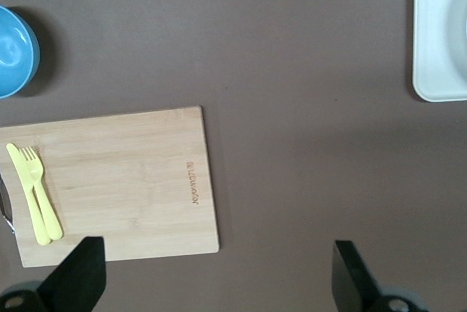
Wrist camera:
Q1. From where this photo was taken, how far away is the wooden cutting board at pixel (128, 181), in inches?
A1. Close to 23.8 inches.

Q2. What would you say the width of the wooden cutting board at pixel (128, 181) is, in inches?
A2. Around 12.7 inches, I'd say.

